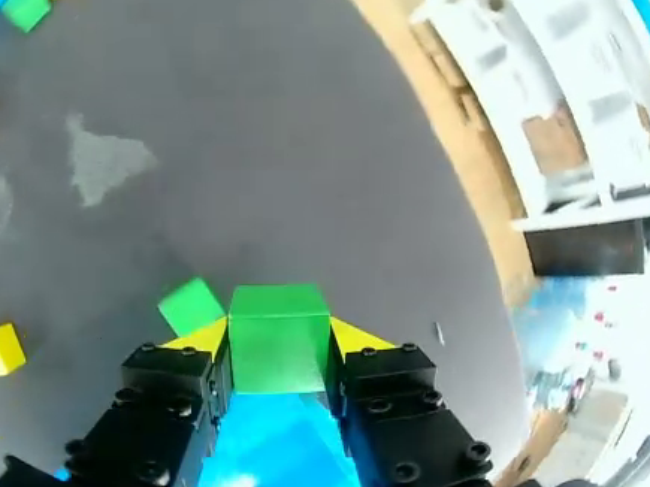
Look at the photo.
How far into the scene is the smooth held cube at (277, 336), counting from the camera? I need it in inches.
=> 3.8 in
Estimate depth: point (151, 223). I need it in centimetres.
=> 17.5 cm
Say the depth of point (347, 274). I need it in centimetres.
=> 21.9 cm
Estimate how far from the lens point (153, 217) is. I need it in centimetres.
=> 17.5 cm
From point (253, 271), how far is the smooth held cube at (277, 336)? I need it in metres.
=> 0.105 m
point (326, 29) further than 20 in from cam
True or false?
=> false
